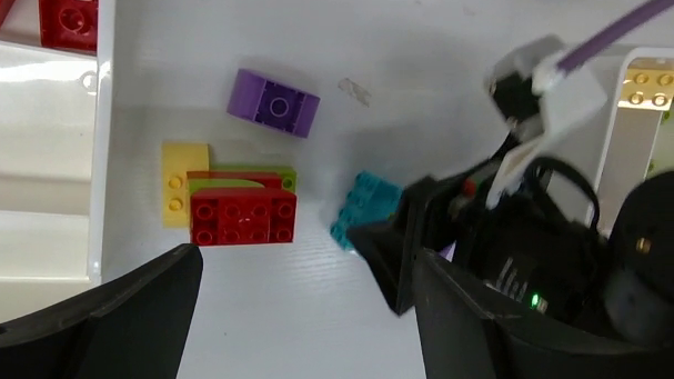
- Which half of the photo could be discarded by mistake without losing the yellow brick at pixel (183, 158), right or left?
(A) left
(B) right
- (B)
- To tow the yellow brick at pixel (183, 158) further from the centre of the photo, which side of it should the rope be tied to, left or right?
(A) right
(B) left
- (B)
